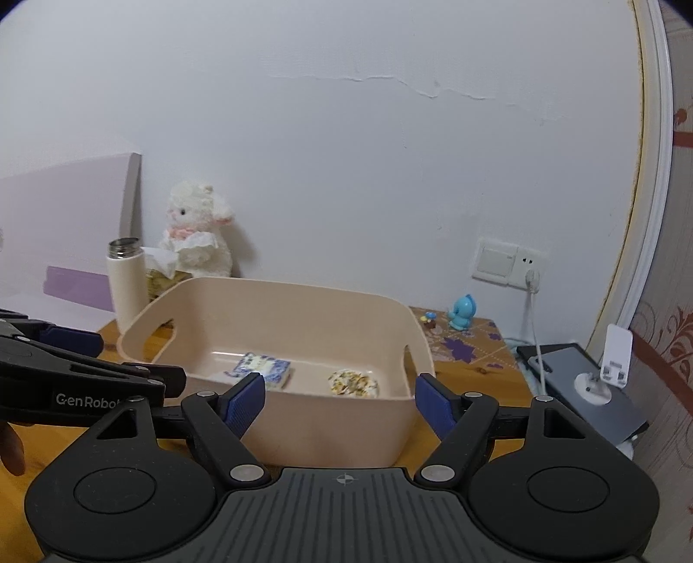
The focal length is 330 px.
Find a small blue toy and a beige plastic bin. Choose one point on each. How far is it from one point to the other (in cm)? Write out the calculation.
Small blue toy: at (463, 311), depth ≈ 59.9 cm
Beige plastic bin: at (325, 331), depth ≈ 43.6 cm
Difference in the image plane ≈ 25.6 cm
Depth difference = 59.9 - 43.6 = 16.3 cm
Total distance = sqrt(difference in the image plane^2 + depth difference^2) = sqrt(25.6^2 + 16.3^2) = 30.3 cm
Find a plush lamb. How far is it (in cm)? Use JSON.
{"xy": [198, 211], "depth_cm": 55.5}
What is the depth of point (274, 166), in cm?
60.4
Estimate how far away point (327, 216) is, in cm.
63.7
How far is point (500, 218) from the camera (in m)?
0.594
